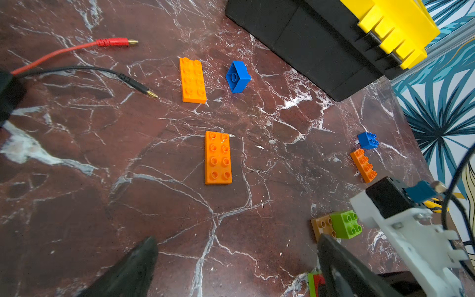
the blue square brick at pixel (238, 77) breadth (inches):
1.5
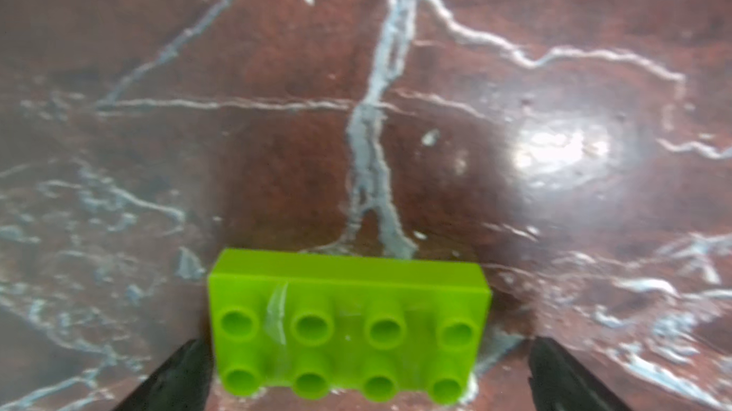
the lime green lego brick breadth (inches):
1.2
